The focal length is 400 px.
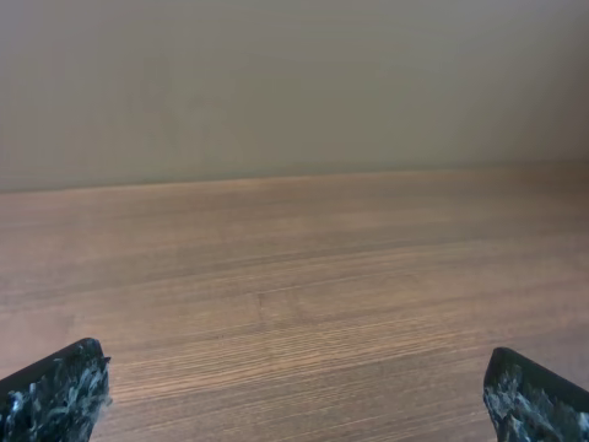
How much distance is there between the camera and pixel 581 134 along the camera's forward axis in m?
0.77

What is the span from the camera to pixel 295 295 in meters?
0.39

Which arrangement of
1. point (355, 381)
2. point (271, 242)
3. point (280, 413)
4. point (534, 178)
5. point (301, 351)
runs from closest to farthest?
1. point (280, 413)
2. point (355, 381)
3. point (301, 351)
4. point (271, 242)
5. point (534, 178)

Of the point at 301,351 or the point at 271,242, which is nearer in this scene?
the point at 301,351

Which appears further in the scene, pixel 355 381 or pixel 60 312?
pixel 60 312

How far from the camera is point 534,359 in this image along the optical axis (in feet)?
1.08

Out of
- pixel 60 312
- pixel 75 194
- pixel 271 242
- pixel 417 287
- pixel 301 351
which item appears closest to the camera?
pixel 301 351

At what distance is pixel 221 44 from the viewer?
1.773 ft

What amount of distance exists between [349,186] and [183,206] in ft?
0.83

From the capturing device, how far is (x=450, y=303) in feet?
1.27

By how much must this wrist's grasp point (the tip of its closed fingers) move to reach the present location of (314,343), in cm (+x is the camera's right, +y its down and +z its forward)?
(1.7, 6.9, 24.1)

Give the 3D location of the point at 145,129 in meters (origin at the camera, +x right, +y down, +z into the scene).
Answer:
(-0.212, -0.130, 0.571)

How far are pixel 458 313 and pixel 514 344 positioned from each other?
0.05 metres

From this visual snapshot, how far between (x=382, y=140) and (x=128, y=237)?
429 millimetres

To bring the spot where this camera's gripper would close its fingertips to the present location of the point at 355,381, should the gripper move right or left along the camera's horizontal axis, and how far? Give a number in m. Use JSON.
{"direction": "right", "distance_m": 0.046}

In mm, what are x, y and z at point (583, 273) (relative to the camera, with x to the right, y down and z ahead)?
(329, 59, 443)

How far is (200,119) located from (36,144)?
222 millimetres

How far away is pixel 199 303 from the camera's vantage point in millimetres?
372

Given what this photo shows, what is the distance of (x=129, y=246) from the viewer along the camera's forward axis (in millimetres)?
452

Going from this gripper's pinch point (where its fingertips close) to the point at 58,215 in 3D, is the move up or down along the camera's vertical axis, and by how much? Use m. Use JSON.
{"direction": "up", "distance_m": 0.041}

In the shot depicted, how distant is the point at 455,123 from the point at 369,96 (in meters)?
0.18

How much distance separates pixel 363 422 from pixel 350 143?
0.47 meters

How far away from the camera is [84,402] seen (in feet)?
0.28

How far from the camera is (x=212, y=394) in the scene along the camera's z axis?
0.944 feet

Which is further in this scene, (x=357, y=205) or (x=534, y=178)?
(x=534, y=178)

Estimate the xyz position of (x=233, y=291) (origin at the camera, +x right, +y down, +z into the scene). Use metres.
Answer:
(-0.059, 0.069, 0.390)

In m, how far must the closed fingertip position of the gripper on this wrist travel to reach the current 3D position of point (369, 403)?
0.22
